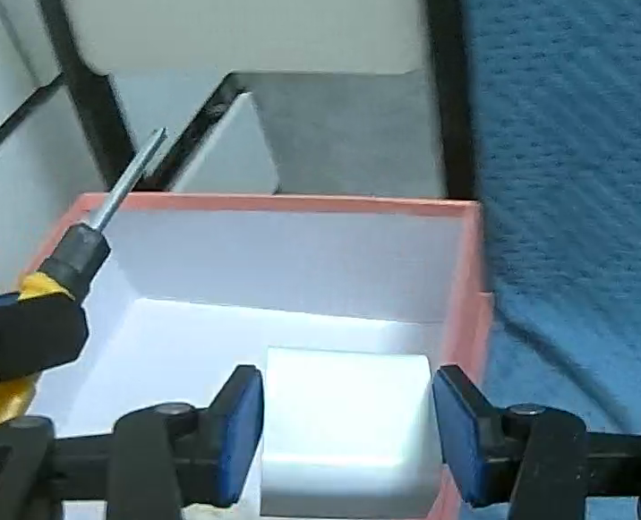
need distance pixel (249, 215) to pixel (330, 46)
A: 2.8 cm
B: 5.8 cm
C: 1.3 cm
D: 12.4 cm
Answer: D
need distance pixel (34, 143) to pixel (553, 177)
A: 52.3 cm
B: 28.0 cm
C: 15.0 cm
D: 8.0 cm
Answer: A
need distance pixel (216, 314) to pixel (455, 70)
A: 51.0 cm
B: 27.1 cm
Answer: B
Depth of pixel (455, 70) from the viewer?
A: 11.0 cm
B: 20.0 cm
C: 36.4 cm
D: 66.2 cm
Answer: C
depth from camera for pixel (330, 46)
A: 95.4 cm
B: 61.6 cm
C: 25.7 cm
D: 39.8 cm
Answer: D
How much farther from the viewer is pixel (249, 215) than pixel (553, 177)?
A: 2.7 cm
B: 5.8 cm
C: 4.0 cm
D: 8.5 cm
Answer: B
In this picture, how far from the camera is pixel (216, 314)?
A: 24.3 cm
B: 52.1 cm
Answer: B
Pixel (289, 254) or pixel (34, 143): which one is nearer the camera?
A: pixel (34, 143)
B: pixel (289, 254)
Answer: B
